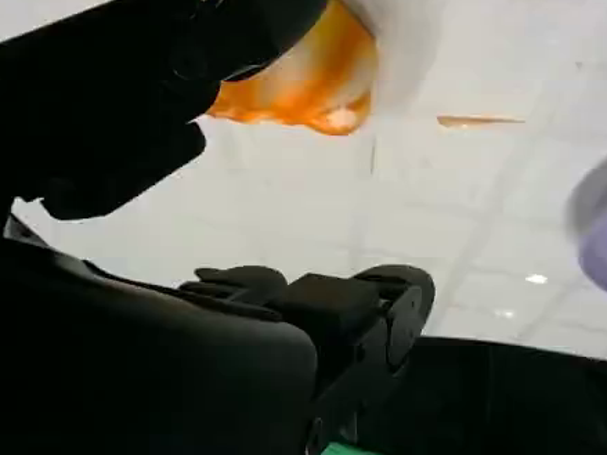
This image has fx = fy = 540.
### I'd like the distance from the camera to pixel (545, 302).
Somewhere near 0.440 metres.

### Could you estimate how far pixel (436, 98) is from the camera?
Maybe 0.267 metres.

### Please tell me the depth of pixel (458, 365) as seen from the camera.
0.909 metres or so.

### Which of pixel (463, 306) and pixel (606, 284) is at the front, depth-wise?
Pixel (606, 284) is closer to the camera.

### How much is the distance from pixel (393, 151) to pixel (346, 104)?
Just about 0.071 metres.

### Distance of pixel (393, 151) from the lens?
0.312 metres, roughly.

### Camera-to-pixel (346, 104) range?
I'd estimate 0.251 metres.

